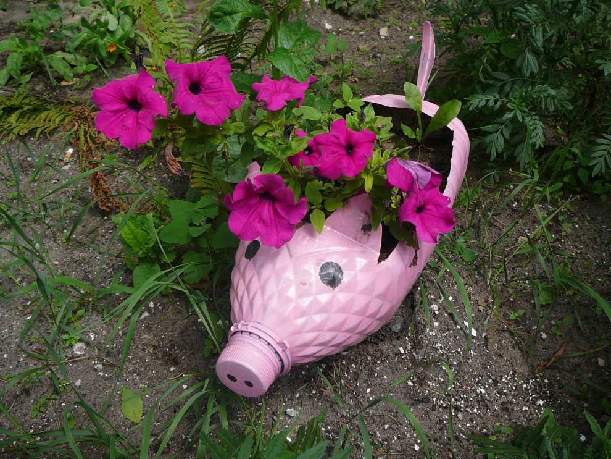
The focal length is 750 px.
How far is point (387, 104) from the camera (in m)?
0.75
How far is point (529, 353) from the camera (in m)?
0.77
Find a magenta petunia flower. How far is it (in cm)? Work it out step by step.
Location: (265, 210)
Endpoints: (224, 201), (302, 218)
Size in the image = sqrt((302 - 224)^2 + (218 - 201)^2) = 80 px
Physical size ≈ 6.6 cm
Distance = focal length * physical size / size in the image = 750 * 6.6 / 80 = 61.9 cm
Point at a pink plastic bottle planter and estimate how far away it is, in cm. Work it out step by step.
Location: (324, 278)
Endpoints: (231, 387), (457, 121)
Size in the image = sqrt((457 - 231)^2 + (387 - 121)^2) = 349 px
Physical size ≈ 29.9 cm
Distance = focal length * physical size / size in the image = 750 * 29.9 / 349 = 64.3 cm
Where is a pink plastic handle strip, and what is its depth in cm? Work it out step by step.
Location: (426, 58)
Endpoints: (422, 99), (429, 22)
Size in the image = sqrt((429 - 422)^2 + (99 - 22)^2) = 77 px
Physical size ≈ 7.7 cm
Distance = focal length * physical size / size in the image = 750 * 7.7 / 77 = 75.0 cm
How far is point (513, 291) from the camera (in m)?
0.81
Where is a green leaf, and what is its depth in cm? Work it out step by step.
Location: (181, 221)
Endpoints: (168, 241), (203, 196)
Size in the image = sqrt((203 - 168)^2 + (241 - 196)^2) = 57 px
Physical size ≈ 5.8 cm
Distance = focal length * physical size / size in the image = 750 * 5.8 / 57 = 76.3 cm
